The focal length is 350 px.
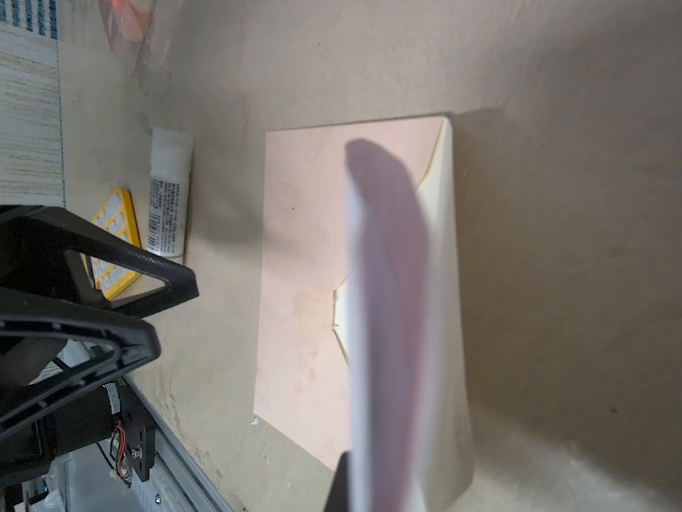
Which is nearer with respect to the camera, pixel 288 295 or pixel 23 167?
pixel 288 295

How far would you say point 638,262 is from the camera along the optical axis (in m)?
0.09

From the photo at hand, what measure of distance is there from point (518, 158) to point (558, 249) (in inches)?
1.18

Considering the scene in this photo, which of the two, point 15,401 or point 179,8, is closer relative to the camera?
point 15,401

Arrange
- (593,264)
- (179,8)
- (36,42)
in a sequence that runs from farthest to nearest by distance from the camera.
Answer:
(36,42) → (179,8) → (593,264)

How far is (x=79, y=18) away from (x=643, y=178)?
57.1 centimetres

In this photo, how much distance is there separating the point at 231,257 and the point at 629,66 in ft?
0.70

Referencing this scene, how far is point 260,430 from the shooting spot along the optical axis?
0.742ft

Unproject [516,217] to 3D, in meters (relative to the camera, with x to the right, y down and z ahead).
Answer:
(0.058, -0.011, 0.113)

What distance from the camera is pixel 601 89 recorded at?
3.79 inches

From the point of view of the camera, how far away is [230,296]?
0.24 metres

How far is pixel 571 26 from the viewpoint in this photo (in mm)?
101

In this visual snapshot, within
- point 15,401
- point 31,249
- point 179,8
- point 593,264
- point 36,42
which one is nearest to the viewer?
point 593,264

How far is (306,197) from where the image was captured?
18.2 centimetres

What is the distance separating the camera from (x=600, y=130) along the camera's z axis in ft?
0.32

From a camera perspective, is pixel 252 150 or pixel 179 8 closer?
pixel 252 150

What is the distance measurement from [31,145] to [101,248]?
0.56m

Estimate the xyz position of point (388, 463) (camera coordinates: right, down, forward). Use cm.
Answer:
(1.0, 4.0, 7.1)

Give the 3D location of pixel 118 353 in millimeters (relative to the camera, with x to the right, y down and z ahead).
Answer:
(-86, 36, 141)

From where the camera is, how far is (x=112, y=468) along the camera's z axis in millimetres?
462

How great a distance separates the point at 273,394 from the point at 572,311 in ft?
0.55

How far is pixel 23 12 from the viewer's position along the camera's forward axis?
0.54 m

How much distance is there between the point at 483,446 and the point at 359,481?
0.228 feet
